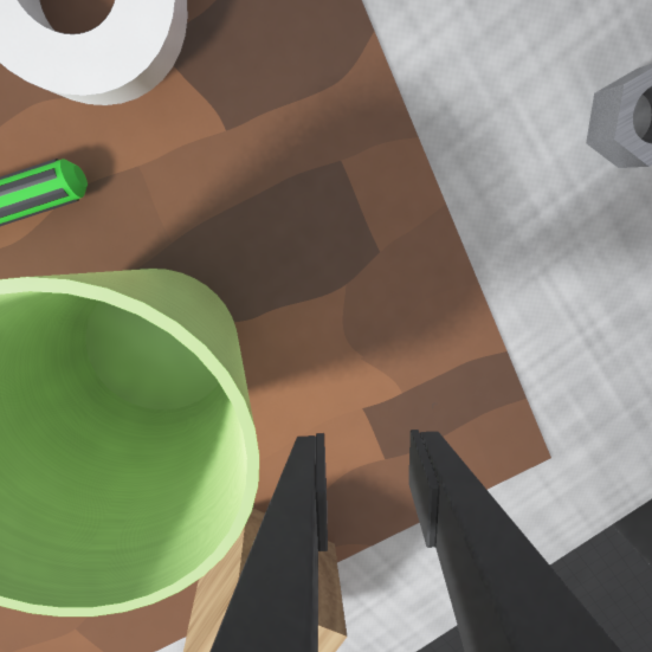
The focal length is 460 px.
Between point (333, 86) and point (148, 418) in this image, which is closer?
point (333, 86)

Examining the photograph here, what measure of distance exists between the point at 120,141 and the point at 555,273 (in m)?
0.186

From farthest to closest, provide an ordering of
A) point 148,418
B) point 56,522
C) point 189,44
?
point 148,418, point 189,44, point 56,522

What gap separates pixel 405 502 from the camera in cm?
22.8

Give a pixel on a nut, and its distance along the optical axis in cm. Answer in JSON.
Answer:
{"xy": [617, 120], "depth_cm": 16.7}

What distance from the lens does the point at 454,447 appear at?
0.221 meters

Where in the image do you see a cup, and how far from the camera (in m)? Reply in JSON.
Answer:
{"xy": [116, 439], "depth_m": 0.175}

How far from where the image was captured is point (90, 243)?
7.03 inches

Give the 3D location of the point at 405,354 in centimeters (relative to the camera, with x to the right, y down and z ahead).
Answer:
(3.6, 1.3, 20.4)

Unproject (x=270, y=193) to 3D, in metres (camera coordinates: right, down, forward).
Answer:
(-0.022, -0.052, 0.179)

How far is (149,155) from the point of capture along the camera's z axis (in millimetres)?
171

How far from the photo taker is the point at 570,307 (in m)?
0.205

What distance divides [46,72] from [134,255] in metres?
0.065

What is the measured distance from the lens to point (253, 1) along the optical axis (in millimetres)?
160

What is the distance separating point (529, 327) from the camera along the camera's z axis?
206 mm

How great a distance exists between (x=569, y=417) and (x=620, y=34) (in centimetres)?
16.4

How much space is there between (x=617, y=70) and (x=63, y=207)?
22.1 cm

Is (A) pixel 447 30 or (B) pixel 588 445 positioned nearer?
(A) pixel 447 30

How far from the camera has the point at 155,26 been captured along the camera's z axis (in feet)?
0.470
